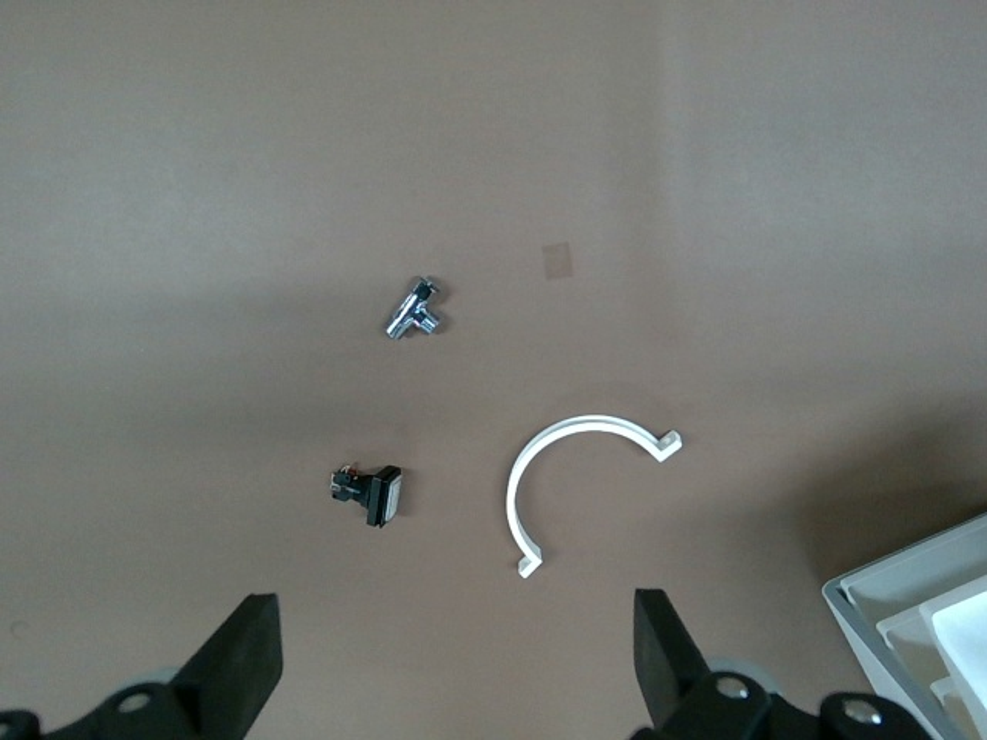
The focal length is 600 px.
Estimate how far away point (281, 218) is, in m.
0.527
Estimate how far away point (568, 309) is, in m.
0.532
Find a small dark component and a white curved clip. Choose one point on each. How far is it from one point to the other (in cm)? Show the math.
Small dark component: at (375, 492), depth ≈ 55.6 cm
White curved clip: at (663, 447), depth ≈ 53.8 cm
Difference in the image plane ≈ 26.7 cm
Depth difference = 55.6 − 53.8 = 1.8 cm
Straight-line distance = √(difference in the image plane² + depth difference²) = √(26.7² + 1.8²) = 26.8 cm
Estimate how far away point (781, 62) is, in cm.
47.9
